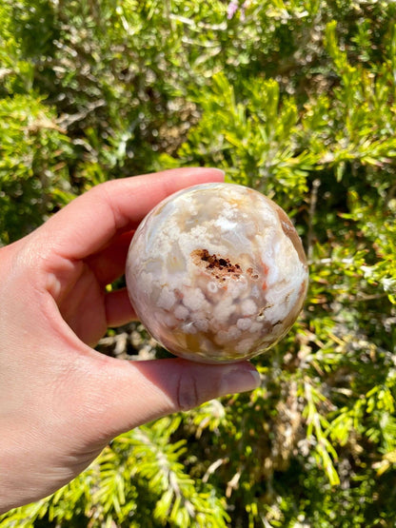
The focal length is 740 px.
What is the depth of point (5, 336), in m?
0.299
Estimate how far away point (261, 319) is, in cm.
26.5
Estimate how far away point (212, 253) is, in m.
0.262
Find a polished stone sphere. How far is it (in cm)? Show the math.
Location: (217, 273)
Endpoints: (143, 220), (289, 326)
Span in the image = √((289 - 143)² + (326 - 220)²) = 180 px
Real span ≈ 6.5 cm
Distance = focal length · real span / span in the image = 740 · 6.5 / 180 = 26.7 cm
